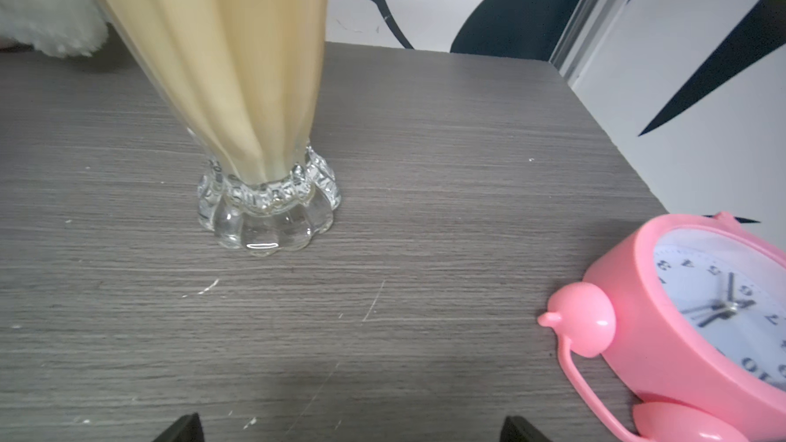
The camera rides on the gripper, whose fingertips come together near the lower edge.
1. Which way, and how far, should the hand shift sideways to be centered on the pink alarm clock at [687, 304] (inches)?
That's 6.4 in right.
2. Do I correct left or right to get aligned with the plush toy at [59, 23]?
From what I can see, left.
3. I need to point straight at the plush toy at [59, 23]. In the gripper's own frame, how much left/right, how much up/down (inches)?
To line the gripper up with the plush toy at [59, 23] in its own frame, it should move 8.6 in left and 5.4 in up.
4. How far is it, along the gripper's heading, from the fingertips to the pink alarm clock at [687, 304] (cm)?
The pink alarm clock at [687, 304] is 6.4 cm ahead.
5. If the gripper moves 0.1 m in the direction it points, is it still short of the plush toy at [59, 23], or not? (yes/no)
yes
